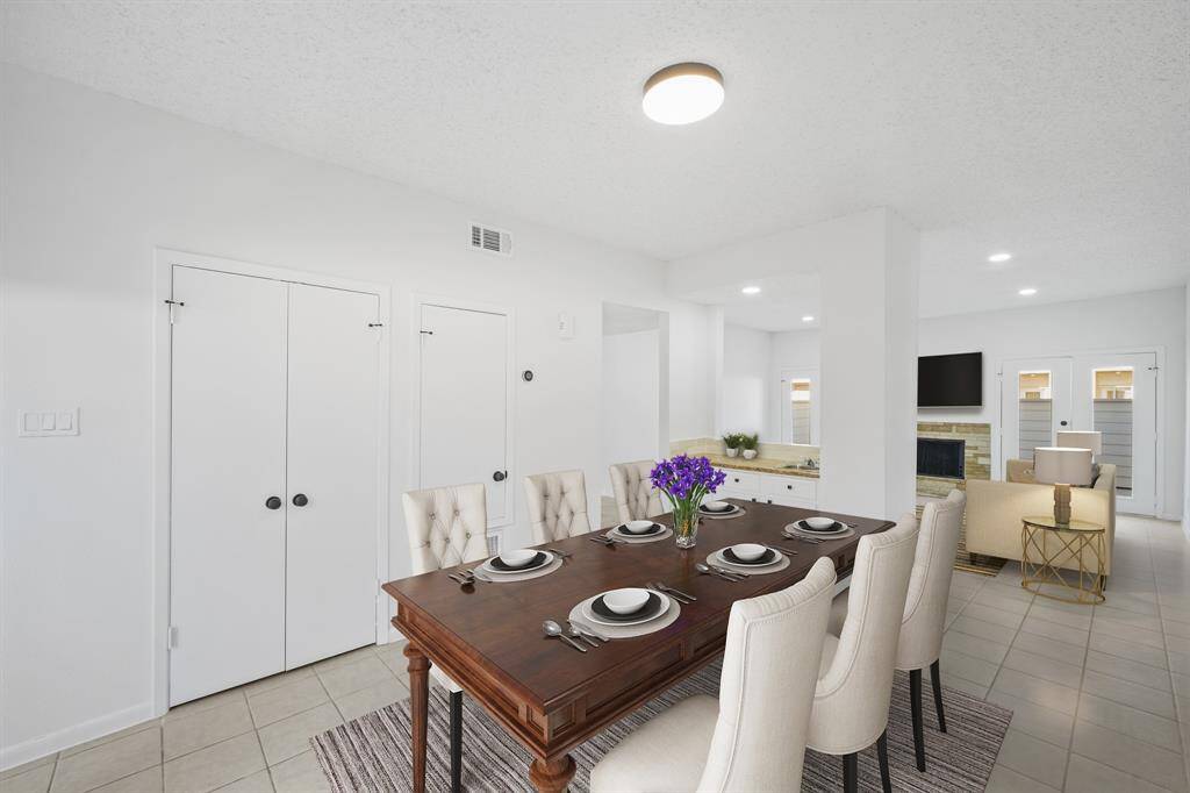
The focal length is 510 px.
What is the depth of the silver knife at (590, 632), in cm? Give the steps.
Edge pixels: (568, 620), (607, 641)
Physical size across the view ~ 12.3 cm
Size in pixels = sqrt((607 - 568)**2 + (641 - 620)**2) = 44 px
Distance = focal length * physical size / size in pixels = 510 * 12.3 / 44 = 142.6 cm
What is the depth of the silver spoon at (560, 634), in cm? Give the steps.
Edge pixels: (541, 627), (587, 648)
Physical size across the view ~ 13.9 cm
Size in pixels = sqrt((587 - 541)**2 + (648 - 627)**2) = 51 px
Distance = focal length * physical size / size in pixels = 510 * 13.9 / 51 = 139.0 cm
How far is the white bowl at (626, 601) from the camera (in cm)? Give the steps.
Edge pixels: (602, 600), (649, 600)
Physical size across the view ~ 14.3 cm
Size in pixels = 649 - 602 = 47 px
Distance = focal length * physical size / size in pixels = 510 * 14.3 / 47 = 155.2 cm
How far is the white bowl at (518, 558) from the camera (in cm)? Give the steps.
Edge pixels: (499, 559), (538, 552)
Physical size across the view ~ 15.0 cm
Size in pixels = sqrt((538 - 499)**2 + (559 - 552)**2) = 40 px
Distance = focal length * physical size / size in pixels = 510 * 15.0 / 40 = 191.2 cm
